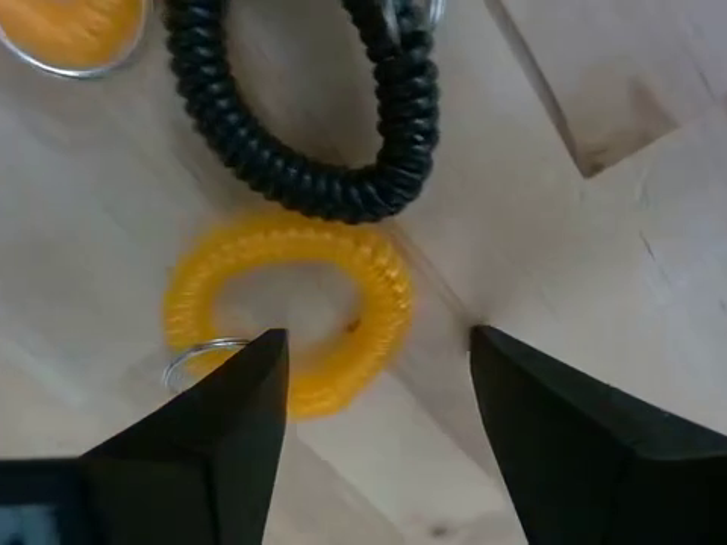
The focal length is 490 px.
What is the distance between the camera and the spot at pixel (x=243, y=208)? A rough figure will do. 99 millimetres
What is the distance between the camera and the spot at pixel (x=87, y=208)? A rough figure will do. 99 millimetres
What is the distance between the camera and the spot at pixel (x=29, y=470)? A rough figure will do. 35 millimetres
